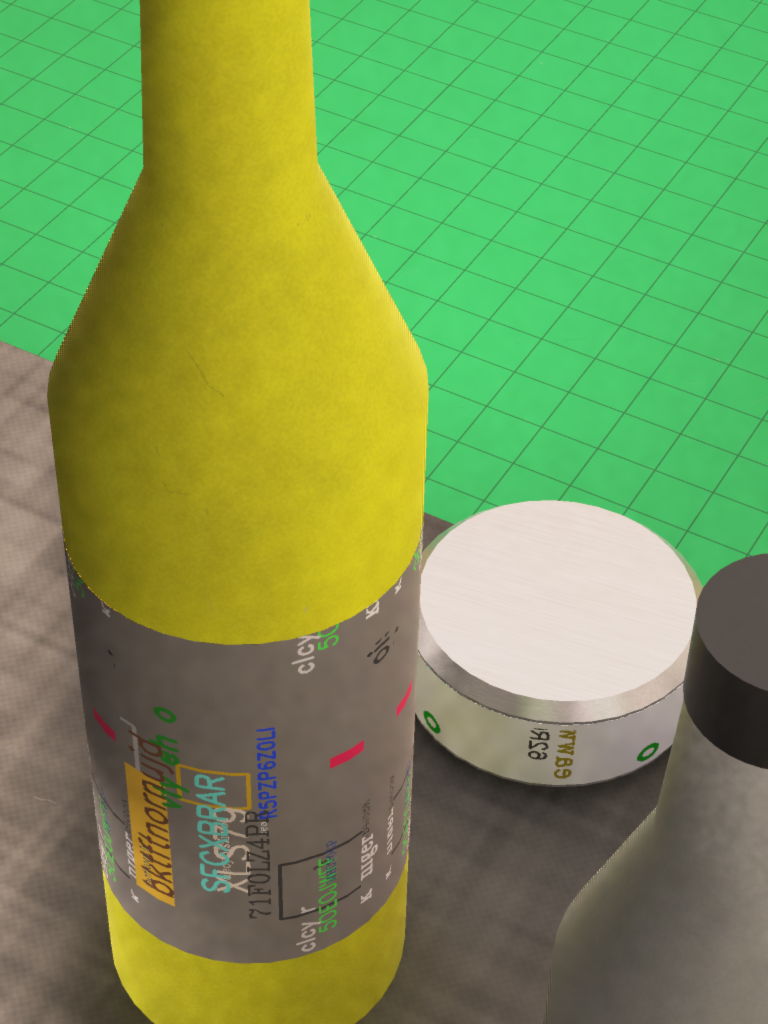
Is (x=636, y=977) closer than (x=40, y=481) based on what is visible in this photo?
Yes

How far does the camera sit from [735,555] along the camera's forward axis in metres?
1.58

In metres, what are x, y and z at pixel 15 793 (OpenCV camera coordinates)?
(-0.101, 0.077, 0.594)

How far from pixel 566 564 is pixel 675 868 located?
0.26m

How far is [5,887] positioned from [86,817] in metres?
0.03

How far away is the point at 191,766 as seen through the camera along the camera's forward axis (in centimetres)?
46.1

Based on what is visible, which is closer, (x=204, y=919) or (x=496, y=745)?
(x=204, y=919)

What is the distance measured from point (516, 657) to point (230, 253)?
224mm

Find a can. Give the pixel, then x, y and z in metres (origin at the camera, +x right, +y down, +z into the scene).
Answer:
[553, 642], at (0.046, 0.035, 0.591)

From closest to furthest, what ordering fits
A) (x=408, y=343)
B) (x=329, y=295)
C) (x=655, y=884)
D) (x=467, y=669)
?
(x=655, y=884) < (x=329, y=295) < (x=408, y=343) < (x=467, y=669)

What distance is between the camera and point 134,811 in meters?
0.48

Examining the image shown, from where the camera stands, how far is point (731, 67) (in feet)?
6.72

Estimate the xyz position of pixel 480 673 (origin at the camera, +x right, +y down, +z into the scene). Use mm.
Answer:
(26, 43, 582)

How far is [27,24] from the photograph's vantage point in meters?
2.08

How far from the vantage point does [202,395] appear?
399 millimetres

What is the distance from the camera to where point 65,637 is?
0.64 m

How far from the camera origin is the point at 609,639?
59.2 cm

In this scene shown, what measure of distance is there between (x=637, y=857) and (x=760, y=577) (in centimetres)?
6.2
